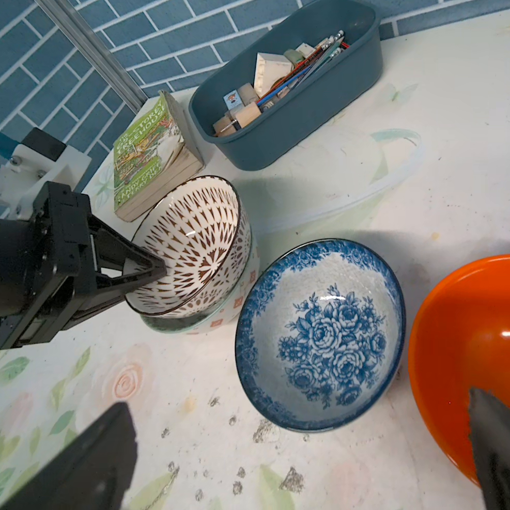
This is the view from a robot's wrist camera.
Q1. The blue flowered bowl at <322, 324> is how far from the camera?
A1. 27.1 cm.

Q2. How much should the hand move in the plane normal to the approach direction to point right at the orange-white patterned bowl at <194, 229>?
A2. Left 9.5 cm and down 7.1 cm.

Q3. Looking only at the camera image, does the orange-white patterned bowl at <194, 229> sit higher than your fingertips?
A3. Yes.

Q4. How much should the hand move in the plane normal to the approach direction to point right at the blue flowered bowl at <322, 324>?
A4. Right 2.0 cm and down 10.5 cm.

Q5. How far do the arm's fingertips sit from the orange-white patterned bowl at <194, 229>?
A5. 25.2 cm.

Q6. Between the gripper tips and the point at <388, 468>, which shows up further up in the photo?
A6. The gripper tips.

